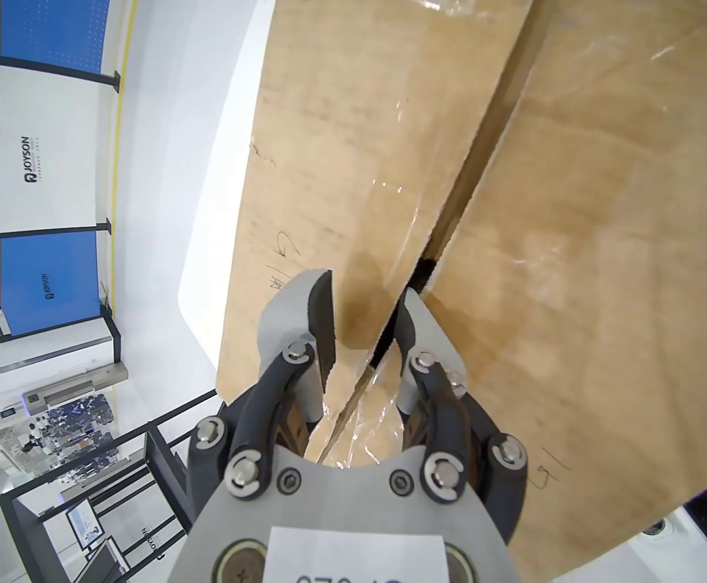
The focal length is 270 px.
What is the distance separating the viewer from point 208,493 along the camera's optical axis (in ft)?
0.20

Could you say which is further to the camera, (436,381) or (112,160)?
(112,160)

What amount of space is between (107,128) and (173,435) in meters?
3.09

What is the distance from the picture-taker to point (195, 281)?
1.825 feet

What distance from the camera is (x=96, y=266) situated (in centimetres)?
285.9

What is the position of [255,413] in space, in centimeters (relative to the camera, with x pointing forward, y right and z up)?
(7.2, -2.4, -3.2)

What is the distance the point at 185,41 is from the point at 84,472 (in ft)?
15.64

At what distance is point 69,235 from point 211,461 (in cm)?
359.8

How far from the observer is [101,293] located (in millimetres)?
3138

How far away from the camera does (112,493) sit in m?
2.68

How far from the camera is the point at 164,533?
269.6cm

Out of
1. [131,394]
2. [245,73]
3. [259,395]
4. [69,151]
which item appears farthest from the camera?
[131,394]

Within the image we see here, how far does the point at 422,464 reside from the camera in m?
0.06

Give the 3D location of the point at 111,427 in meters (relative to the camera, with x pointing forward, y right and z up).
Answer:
(3.787, -3.519, -1.984)

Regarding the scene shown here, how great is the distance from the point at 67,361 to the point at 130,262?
1737 millimetres

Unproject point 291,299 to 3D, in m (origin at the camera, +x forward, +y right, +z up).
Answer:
(0.110, -0.021, -0.001)

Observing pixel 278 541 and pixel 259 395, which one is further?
pixel 259 395

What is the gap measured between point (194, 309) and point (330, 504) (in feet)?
2.05

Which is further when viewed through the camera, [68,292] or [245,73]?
[68,292]

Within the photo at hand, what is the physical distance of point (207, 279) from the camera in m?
0.52

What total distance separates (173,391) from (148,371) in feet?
2.00

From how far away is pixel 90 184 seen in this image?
227.0 centimetres

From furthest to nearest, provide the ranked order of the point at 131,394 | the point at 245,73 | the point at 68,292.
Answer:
the point at 131,394 > the point at 68,292 > the point at 245,73
